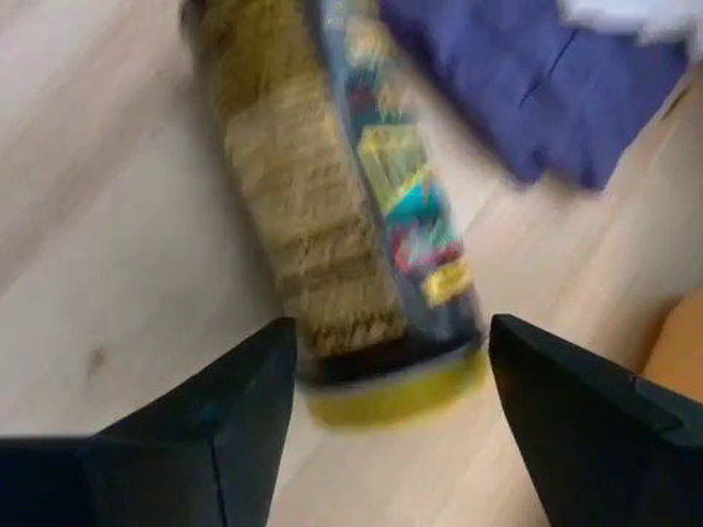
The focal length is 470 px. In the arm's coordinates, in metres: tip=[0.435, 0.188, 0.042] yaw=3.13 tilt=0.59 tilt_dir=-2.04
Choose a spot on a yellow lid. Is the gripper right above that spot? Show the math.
Yellow lid: at (397, 394)
Spot straight below the gripper: (389, 343)
Error right in the image ≈ 0.000 m
Error up in the image ≈ -0.011 m
Image right, in the arm's axes = (cos(yaw), sin(yaw)) = (cos(3.13), sin(3.13)) = (-1.000, 0.012)
Image up, in the arm's axes = (-sin(yaw), cos(yaw)) = (-0.012, -1.000)
Move = error right × image right + error up × image up = 0.000 × (-1.000, 0.012) + (-0.011) × (-0.012, -1.000) = (0.000, 0.011) m
Target = tip + move = (0.435, 0.188) + (0.000, 0.011) = (0.435, 0.199) m
Distance to move = √(0.000² + 0.011²) = 0.011 m
Lined up (within 0.02 m)? 0.011 < 0.02, so yes
